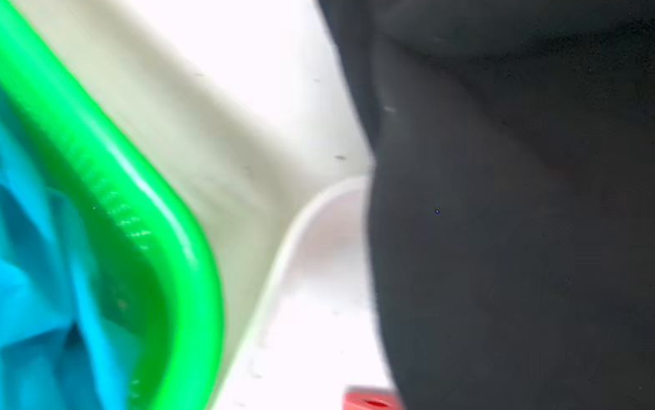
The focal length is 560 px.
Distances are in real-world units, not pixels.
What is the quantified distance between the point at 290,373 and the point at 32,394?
150 millimetres

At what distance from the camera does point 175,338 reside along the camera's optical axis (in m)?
0.222

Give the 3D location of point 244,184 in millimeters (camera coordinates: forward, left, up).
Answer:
(330, 49, 11)

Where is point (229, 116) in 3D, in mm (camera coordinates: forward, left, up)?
(336, 60, 50)

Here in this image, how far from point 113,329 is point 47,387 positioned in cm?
3.3

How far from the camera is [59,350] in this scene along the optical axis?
0.696 ft

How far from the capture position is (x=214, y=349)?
22.2cm

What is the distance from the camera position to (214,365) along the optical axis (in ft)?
0.727

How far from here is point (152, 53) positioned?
1.099 feet

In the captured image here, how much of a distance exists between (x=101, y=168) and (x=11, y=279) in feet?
0.194

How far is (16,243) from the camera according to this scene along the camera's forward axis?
218 mm

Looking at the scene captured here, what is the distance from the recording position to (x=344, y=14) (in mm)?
296

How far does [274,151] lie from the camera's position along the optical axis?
33.7cm

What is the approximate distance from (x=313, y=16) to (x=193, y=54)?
0.256 feet

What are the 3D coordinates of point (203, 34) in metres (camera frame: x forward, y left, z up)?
(0.343, 0.077, 0.100)

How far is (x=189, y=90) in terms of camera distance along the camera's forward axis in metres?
0.335
